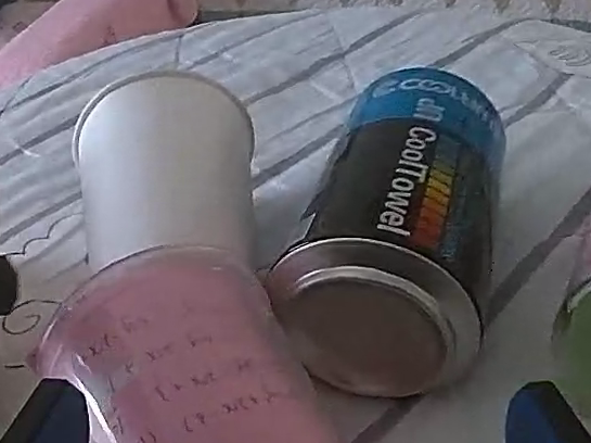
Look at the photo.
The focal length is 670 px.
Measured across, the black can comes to 5.7 centimetres.
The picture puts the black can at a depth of 17.3 centimetres.
